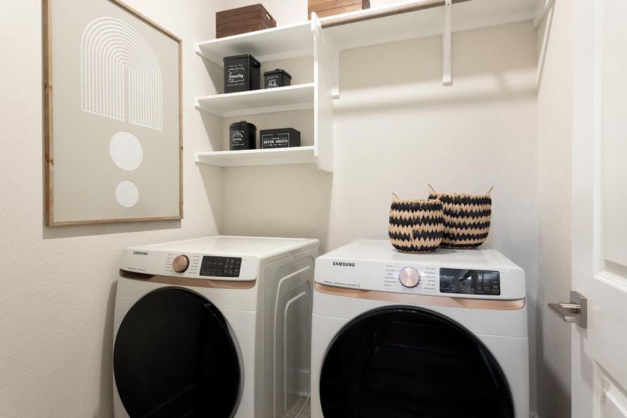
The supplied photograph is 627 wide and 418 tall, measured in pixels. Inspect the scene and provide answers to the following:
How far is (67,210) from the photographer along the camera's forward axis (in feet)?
4.13

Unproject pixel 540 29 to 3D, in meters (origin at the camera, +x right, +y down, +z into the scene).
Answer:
(1.00, -0.79, 1.51)

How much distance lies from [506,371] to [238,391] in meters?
0.83

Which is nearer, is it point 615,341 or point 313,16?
point 615,341

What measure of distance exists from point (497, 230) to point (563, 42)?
31.9 inches

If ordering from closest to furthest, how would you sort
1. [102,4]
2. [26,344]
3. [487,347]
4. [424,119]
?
[487,347], [26,344], [102,4], [424,119]

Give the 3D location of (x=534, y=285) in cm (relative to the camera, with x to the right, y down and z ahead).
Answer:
(102, 35, 157)

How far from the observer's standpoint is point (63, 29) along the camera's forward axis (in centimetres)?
124

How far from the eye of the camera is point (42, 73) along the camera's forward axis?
119cm

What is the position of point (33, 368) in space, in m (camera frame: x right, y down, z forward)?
(-0.95, 0.54, 1.16)

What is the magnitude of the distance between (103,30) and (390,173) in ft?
4.67

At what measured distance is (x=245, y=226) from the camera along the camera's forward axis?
83.3 inches

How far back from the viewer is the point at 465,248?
4.65 ft

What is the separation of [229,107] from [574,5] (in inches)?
65.8

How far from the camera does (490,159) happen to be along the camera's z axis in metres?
1.64

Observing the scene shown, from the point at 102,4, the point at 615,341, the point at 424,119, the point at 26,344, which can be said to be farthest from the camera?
the point at 424,119

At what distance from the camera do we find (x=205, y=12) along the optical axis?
1979 millimetres

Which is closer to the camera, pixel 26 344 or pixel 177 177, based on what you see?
pixel 26 344

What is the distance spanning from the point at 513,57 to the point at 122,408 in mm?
2265

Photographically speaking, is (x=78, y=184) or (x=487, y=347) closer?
(x=487, y=347)

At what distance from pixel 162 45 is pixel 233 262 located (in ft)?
3.83

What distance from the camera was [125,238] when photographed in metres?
1.50

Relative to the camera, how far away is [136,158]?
1.53 m
